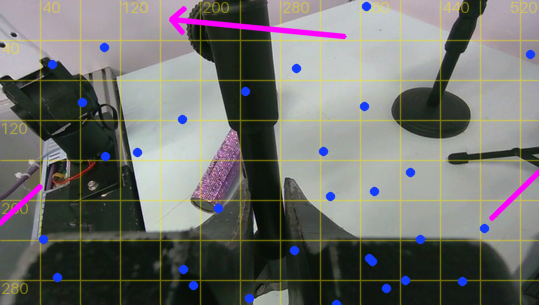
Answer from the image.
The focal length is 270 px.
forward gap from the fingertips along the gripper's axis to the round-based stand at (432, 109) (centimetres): 23.4
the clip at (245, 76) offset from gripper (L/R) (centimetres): left 0.7
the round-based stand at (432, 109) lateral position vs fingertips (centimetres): right 24.6
